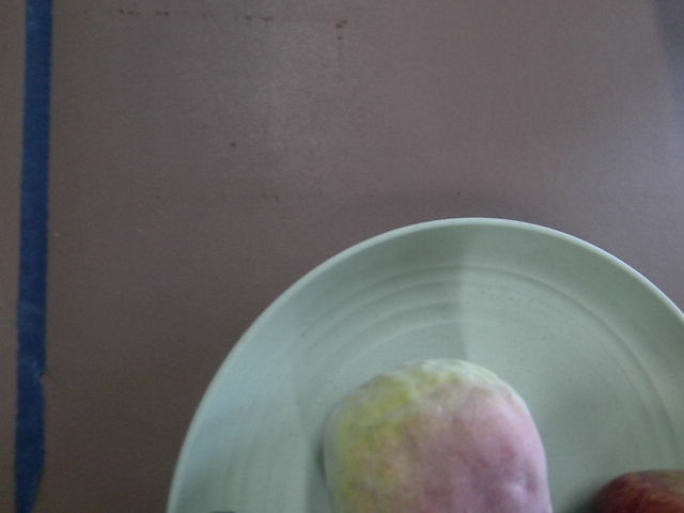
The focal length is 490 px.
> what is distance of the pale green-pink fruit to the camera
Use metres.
0.143
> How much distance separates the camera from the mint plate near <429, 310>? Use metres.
0.203
